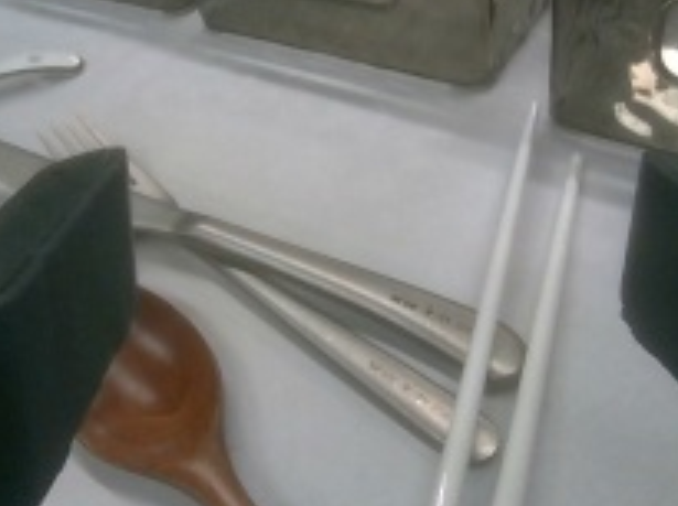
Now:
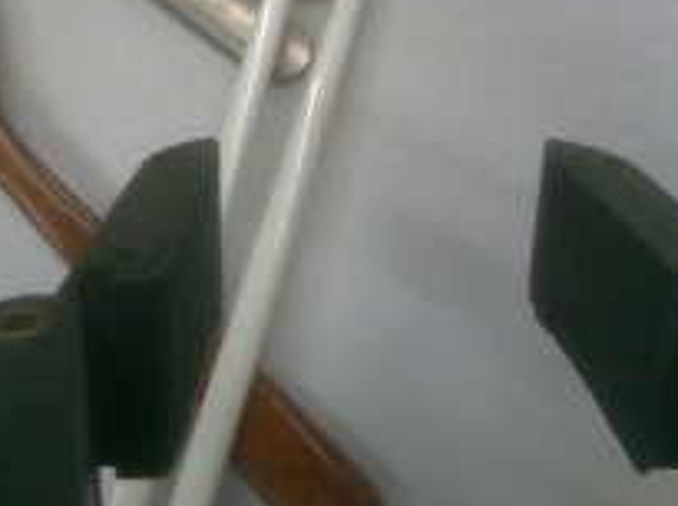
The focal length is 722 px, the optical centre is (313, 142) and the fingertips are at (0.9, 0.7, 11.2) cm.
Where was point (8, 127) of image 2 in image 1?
[240, 491]
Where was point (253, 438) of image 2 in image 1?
out of view
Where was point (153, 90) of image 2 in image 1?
[360, 468]
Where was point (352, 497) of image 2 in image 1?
out of view
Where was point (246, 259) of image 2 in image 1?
out of view
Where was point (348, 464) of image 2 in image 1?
out of view
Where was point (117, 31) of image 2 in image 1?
[329, 416]
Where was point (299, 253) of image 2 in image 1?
out of view
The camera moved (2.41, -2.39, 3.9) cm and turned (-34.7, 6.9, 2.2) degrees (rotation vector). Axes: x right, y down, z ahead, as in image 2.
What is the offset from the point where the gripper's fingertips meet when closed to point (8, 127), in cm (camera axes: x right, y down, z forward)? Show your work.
Same point in image 1: (240, 491)
Lens distortion: small
Corrected for the turn = (240, 491) rotated by (34.7, -6.9, -2.2) degrees = (163, 34)
Parallax in x = 163 - 8 = 155 px
Pixels from centre = 163 - 313 = -150 px
Depth = (focal length * move right - pixels from centre * move ahead) / parallax = (722 * 2.41 - (-150) * 3.9) / 155 = (1740.02 - (-585)) / 155 = 2325.02 / 155 = 15.0 cm
Right of the camera = (x - centre x) * depth / focal length = (8 - 313) * 15.0 / 722 = -6.3 cm
Down from the camera = (y - centre y) * depth / focal length = (127 - 142) * 15.0 / 722 = -0.3 cm
Offset = (right, down, depth) - fingertips = (-6.3, -0.3, 15.0) - (0.9, 0.7, 11.2) = (-7.2, -1.0, 3.8) cm
Between the fingers? no
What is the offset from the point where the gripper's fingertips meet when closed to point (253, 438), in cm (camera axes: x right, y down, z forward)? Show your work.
Same point in image 1: out of view, so can't triangulate
Estimated depth ~ 12.7 cm
Right of the camera = (x - centre x) * depth / focal length = (253 - 313) * 12.7 / 722 = -1.1 cm
Down from the camera = (y - centre y) * depth / focal length = (438 - 142) * 12.7 / 722 = 5.2 cm
Offset = (right, down, depth) - fingertips = (-1.1, 5.2, 12.7) - (0.9, 0.7, 11.2) = (-2.0, 4.5, 1.5) cm
Between the fingers? no
